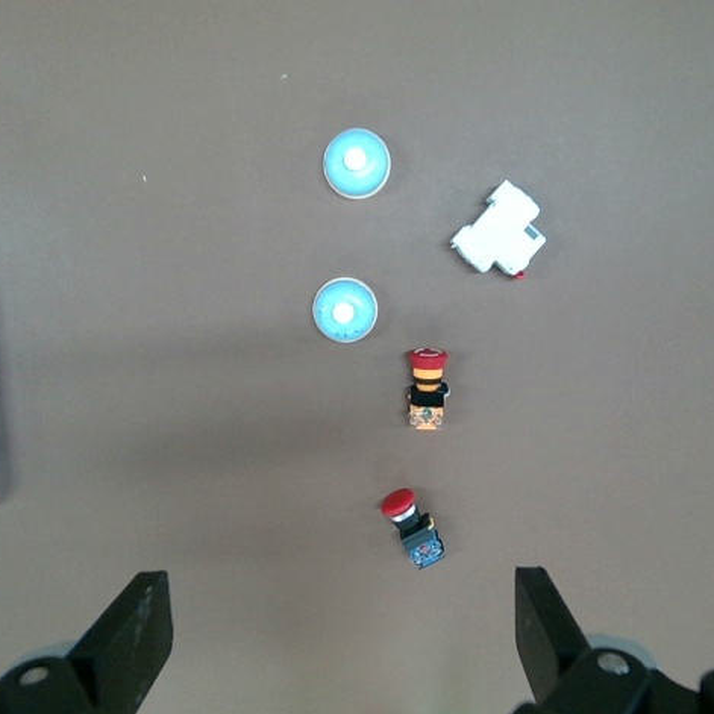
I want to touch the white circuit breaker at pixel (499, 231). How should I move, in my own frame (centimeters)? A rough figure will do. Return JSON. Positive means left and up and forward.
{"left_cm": -12, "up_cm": 14, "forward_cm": 39}

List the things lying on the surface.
There are two round blue objects with pale rims, a white circuit breaker, and two push-button switches with red caps.

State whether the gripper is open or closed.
Open

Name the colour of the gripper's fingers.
Black

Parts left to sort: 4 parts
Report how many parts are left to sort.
There are 4 parts left to sort.

